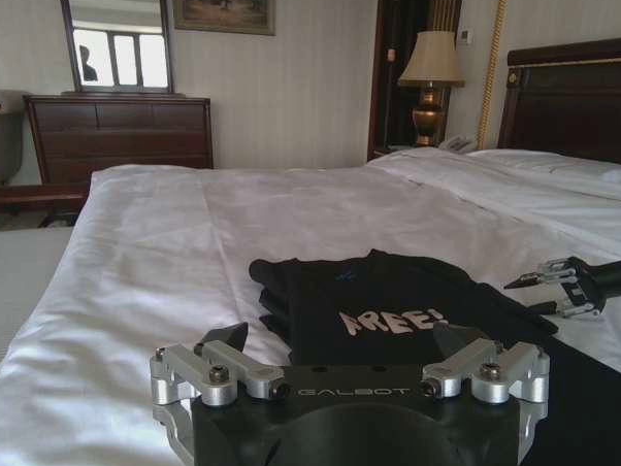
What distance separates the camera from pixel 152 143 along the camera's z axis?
9.696 feet

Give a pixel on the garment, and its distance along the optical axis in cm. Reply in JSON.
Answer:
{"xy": [395, 314], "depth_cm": 62.6}

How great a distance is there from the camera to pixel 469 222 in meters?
1.091

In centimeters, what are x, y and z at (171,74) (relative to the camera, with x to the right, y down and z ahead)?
(-110.0, -125.8, 325.6)

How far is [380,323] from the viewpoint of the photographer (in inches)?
23.33

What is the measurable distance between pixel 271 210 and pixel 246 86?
107.16 inches

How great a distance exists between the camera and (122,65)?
3130 mm

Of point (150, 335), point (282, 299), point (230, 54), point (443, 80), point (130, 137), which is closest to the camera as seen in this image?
point (150, 335)

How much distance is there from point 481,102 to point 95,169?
2642mm

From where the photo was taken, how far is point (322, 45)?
3622mm

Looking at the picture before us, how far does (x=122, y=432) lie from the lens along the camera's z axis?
38.7 cm

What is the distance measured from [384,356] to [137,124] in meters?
2.861

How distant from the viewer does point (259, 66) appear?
3.505 m

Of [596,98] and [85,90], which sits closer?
[596,98]

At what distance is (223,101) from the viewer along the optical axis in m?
3.491

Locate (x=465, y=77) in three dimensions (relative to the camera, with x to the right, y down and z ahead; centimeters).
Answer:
(103.3, -103.2, 268.0)

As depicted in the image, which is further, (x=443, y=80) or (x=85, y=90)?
(x=85, y=90)

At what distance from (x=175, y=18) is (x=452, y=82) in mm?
2156
